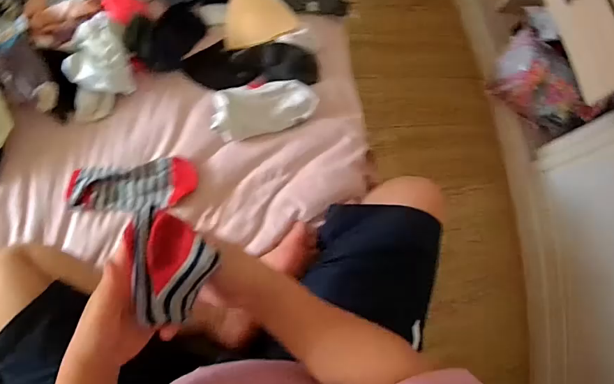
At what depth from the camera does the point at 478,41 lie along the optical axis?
3.779ft

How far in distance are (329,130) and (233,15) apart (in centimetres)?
24.1

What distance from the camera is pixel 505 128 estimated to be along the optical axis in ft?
3.549

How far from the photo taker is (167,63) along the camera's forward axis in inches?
24.34

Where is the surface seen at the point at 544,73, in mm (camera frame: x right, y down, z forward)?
(623, -287, 948)

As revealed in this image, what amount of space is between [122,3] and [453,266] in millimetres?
952

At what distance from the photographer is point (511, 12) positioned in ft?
3.724

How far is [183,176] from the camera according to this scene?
1.954 ft

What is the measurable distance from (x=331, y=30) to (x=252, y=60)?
0.568 feet

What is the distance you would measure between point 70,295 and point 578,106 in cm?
114.6

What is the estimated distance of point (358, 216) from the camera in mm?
641

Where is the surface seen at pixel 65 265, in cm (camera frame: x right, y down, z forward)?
(-28.6, 9.2, 44.9)

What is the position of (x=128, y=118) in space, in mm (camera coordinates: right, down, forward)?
(-274, -113, 612)

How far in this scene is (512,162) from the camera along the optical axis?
3.487 ft

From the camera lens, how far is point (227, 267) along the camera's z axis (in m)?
0.411

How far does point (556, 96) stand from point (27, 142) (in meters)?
1.168

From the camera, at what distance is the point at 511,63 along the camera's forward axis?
974mm
